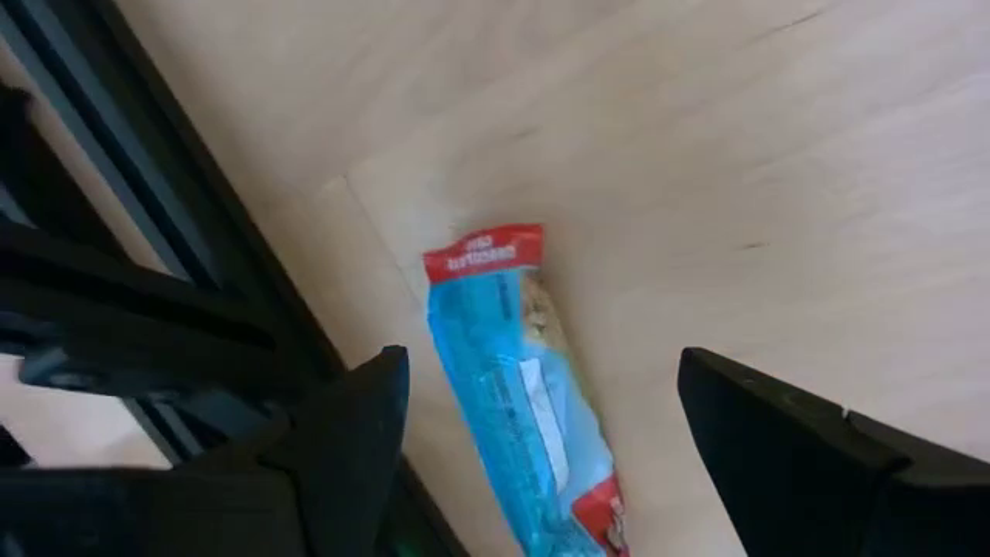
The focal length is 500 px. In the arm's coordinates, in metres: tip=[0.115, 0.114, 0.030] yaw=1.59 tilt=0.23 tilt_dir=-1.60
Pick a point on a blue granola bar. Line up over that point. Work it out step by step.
Blue granola bar: at (518, 393)
Spot straight below the gripper: (558, 324)
Gap right in the picture: about -0.008 m
Gap up in the picture: about -0.016 m
Picture right, in the arm's axes = (cos(yaw), sin(yaw)) = (cos(1.59), sin(1.59)) = (-0.019, 1.000)
Picture up, in the arm's axes = (-sin(yaw), cos(yaw)) = (-1.000, -0.019)
Move = gap right * picture right + gap up * picture up = -0.008 * (-0.019, 1.000) + (-0.016) * (-1.000, -0.019) = (0.016, -0.008) m
New position = tip + move = (0.115, 0.114) + (0.016, -0.008) = (0.131, 0.106) m
Distance to move = sqrt(0.016^2 + (-0.008)^2) = 0.018 m
Already lined up (within 0.02 m)? 0.018 < 0.02, so yes
